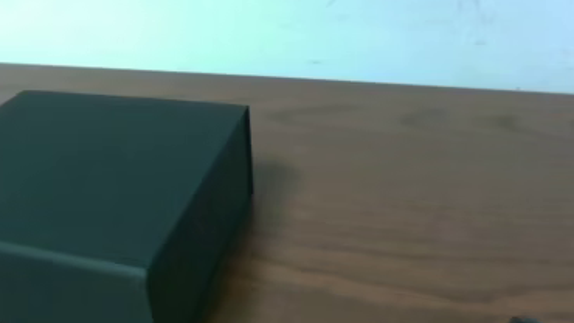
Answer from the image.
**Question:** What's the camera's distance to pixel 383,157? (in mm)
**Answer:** around 472 millimetres

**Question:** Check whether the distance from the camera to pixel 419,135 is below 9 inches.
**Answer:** no

